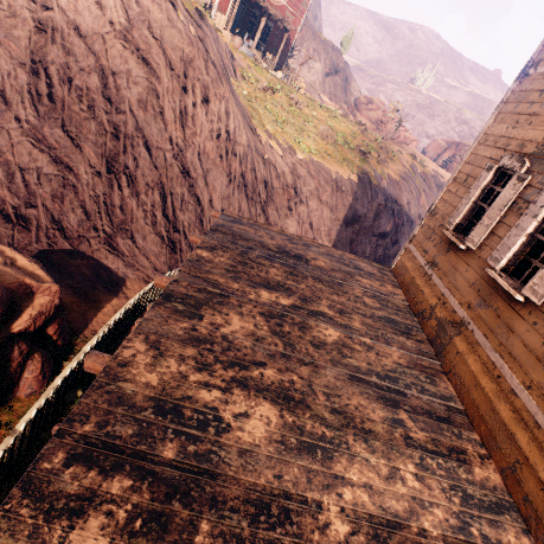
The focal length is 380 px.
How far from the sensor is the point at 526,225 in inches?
215

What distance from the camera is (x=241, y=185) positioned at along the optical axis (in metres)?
15.5

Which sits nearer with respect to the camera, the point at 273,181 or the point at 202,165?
the point at 202,165

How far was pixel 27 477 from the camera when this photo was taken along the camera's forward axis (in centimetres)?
258

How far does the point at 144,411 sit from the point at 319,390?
200 cm

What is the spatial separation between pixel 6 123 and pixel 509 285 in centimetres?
1286

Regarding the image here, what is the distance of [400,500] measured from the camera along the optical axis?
3.34m

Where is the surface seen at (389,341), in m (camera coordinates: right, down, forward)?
(1.91, 1.15, 6.05)

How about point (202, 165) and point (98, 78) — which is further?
point (202, 165)

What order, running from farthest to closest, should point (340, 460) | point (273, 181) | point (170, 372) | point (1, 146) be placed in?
point (273, 181)
point (1, 146)
point (170, 372)
point (340, 460)

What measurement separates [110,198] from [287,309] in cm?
863

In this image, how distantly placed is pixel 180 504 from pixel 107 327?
608cm

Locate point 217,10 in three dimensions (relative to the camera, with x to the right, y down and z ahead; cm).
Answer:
(-367, -1774, 2704)

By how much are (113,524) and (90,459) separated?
54 cm

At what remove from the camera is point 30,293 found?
288 inches

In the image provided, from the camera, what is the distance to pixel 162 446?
3.11 meters

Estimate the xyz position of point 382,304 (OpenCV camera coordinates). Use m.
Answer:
(2.17, 0.64, 7.36)

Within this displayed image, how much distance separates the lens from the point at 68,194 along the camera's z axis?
11454 mm

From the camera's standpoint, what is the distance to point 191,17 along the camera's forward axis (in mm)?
14912

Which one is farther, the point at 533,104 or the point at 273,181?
the point at 273,181

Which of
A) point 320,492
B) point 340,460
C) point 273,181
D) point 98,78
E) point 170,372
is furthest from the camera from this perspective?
point 273,181

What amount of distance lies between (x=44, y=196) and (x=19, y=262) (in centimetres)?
407

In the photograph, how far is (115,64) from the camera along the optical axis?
1258 cm
